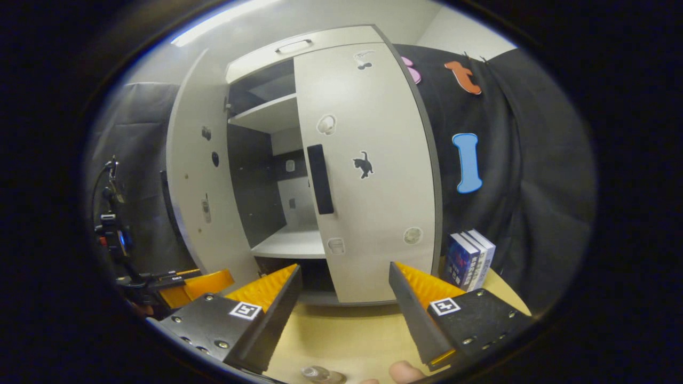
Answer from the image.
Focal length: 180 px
[request] Of pixel <265, 188> and pixel <354, 251>, which lies nearer to the camera?
[reply] pixel <354, 251>
[request] Identify the one closer to the camera: pixel <271, 102> or pixel <458, 200>.
[reply] pixel <271, 102>
[request] In terms of distance to the camera, which is greater: pixel <270, 294> or pixel <298, 164>?
[reply] pixel <298, 164>
[request] What's the depth of pixel <222, 89> in this frame in millimetres?
[reply] about 319 mm
[request] Now find how far pixel <222, 89> is from pixel <265, 188>. (in millimetres)
[reply] about 443 mm
